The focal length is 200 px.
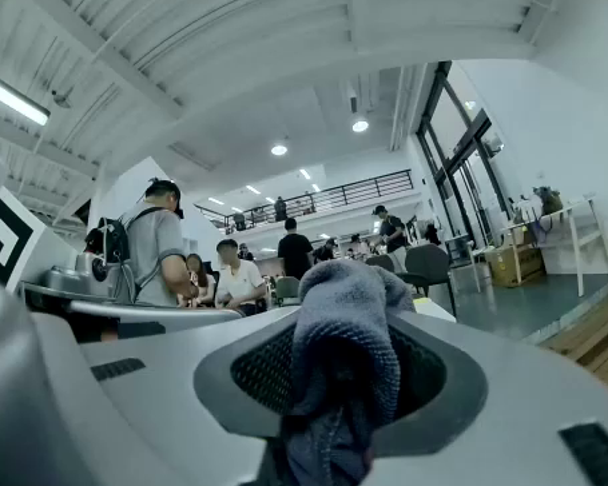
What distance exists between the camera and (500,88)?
4.637 feet

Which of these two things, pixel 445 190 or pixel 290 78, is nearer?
pixel 290 78

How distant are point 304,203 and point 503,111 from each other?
600.9 centimetres

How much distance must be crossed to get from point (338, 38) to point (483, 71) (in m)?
2.462

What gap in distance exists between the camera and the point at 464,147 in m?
3.106

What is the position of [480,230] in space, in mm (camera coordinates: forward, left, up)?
(3461, -3900, 153)

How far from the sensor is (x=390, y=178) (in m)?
5.924

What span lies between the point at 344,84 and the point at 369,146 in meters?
2.578

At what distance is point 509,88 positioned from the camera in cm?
126.3

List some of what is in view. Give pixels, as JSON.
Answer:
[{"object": "cloth", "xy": [345, 355]}]

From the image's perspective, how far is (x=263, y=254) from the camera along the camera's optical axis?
24.015 ft

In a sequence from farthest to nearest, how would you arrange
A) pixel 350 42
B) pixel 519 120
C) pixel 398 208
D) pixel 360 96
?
pixel 398 208, pixel 360 96, pixel 519 120, pixel 350 42

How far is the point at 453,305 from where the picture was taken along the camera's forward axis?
1.787 meters

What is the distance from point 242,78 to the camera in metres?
1.476

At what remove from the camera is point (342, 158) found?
20.860 feet

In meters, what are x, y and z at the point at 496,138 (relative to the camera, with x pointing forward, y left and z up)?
(2.181, -3.264, 1.724)

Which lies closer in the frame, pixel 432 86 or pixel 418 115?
pixel 432 86

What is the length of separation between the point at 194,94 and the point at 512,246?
4.019 m
